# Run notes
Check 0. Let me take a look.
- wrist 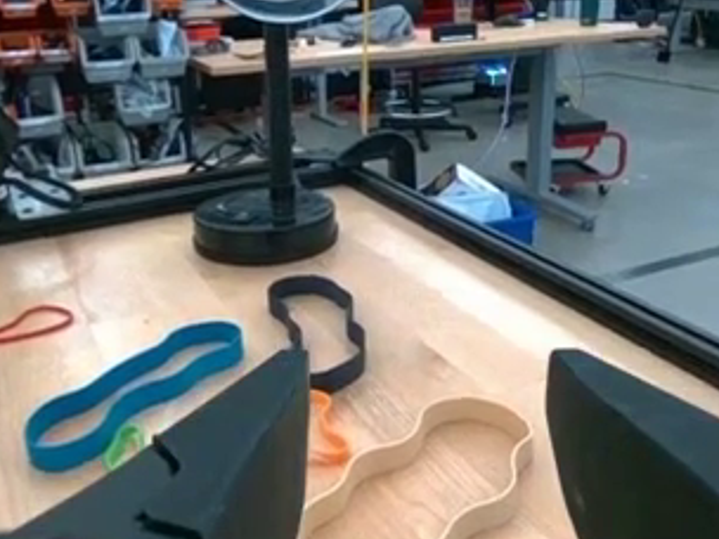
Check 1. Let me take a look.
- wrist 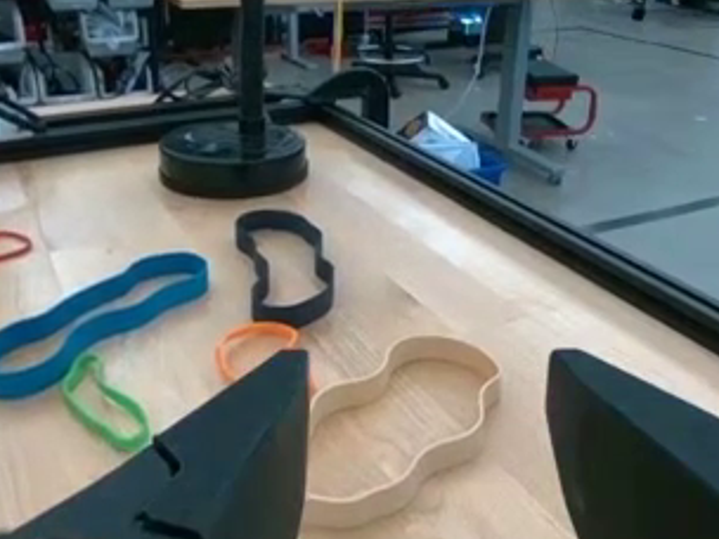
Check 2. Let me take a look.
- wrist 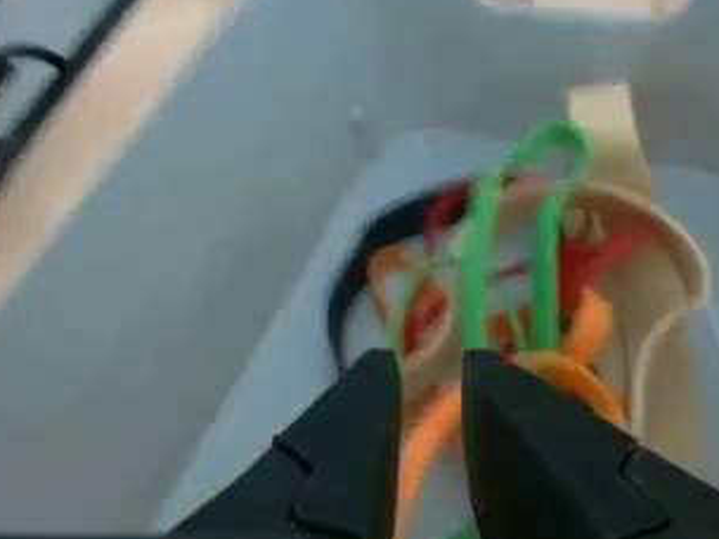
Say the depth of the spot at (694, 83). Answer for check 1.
Around 4.25 m
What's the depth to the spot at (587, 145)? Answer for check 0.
Around 3.21 m
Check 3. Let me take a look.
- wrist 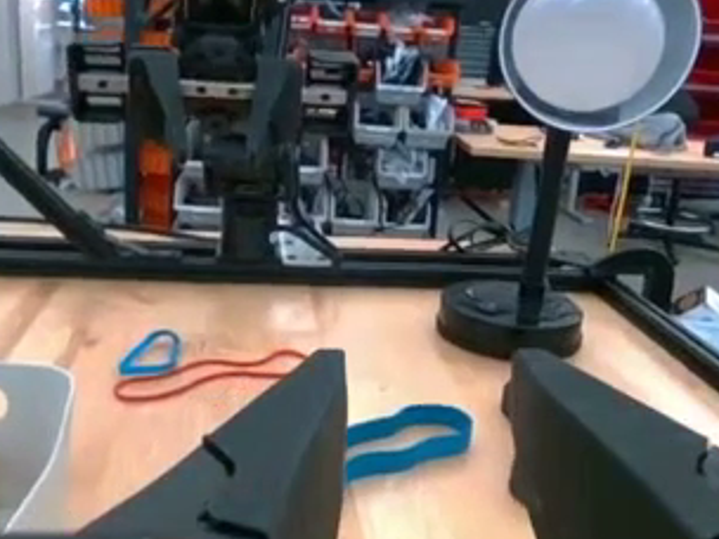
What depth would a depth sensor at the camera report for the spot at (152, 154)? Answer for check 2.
Around 0.17 m
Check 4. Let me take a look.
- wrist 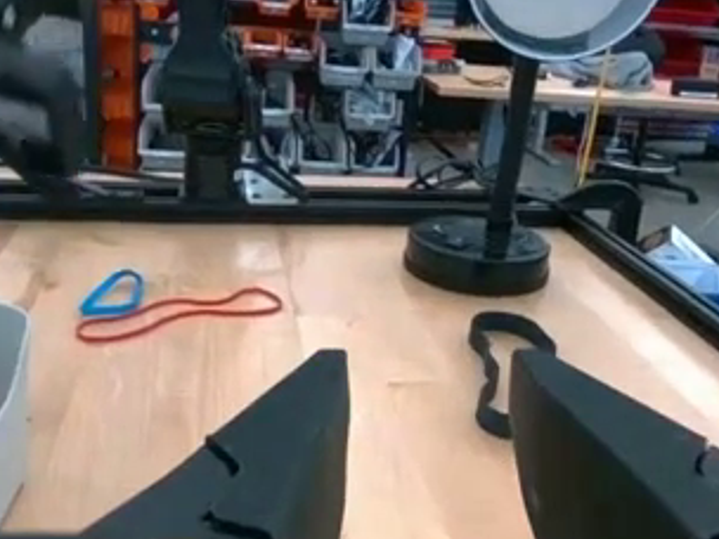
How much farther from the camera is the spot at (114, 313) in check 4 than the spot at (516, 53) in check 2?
0.32 m
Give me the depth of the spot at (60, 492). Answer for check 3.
Around 0.36 m
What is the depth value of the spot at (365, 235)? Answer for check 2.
Around 0.22 m
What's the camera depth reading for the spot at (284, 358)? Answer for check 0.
Around 0.10 m
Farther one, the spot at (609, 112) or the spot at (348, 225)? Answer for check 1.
The spot at (609, 112)
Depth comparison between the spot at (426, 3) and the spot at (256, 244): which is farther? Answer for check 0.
The spot at (426, 3)
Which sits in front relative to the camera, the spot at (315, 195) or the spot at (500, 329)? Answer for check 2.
The spot at (500, 329)
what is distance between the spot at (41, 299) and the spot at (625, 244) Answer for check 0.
Around 2.42 m
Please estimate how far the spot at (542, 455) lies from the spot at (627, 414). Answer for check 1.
Around 0.27 m
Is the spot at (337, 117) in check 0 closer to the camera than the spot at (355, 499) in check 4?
No
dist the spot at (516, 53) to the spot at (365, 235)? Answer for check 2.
Around 0.07 m
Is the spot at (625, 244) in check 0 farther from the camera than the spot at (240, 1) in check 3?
Yes
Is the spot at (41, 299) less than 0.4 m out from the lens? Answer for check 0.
No
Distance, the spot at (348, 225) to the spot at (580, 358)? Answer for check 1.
Around 0.46 m
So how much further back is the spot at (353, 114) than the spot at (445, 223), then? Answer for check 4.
Around 1.62 m
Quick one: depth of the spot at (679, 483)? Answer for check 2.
Around 0.07 m
